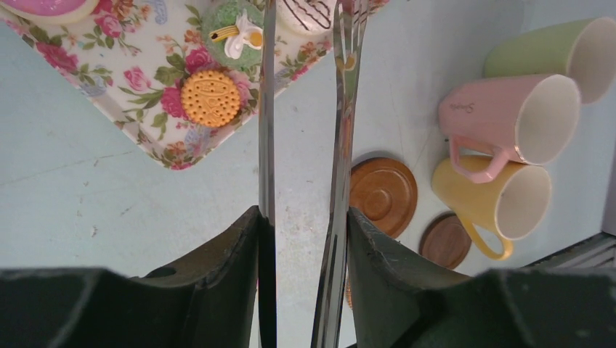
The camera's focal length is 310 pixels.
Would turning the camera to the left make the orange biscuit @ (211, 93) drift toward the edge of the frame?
No.

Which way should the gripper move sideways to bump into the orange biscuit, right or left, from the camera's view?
Left.

